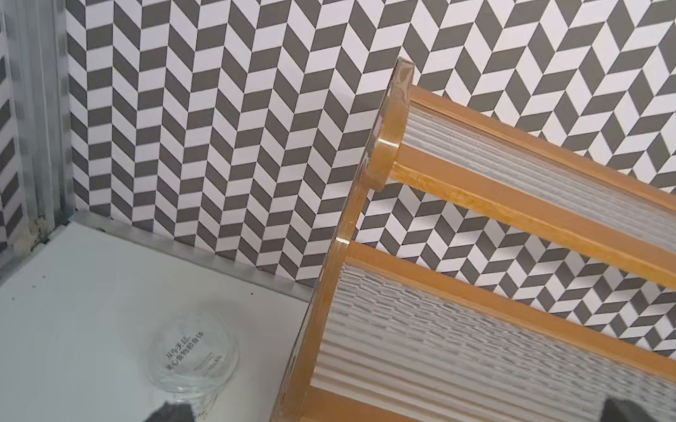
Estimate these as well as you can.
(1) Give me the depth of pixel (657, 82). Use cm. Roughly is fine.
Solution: Around 34 cm
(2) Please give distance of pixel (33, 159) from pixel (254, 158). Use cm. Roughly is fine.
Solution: Around 23 cm
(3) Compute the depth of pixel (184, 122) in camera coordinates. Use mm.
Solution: Around 446 mm
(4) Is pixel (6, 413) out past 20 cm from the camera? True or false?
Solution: True
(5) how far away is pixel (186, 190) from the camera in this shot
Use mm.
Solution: Around 489 mm
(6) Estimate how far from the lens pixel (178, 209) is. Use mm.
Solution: Around 506 mm
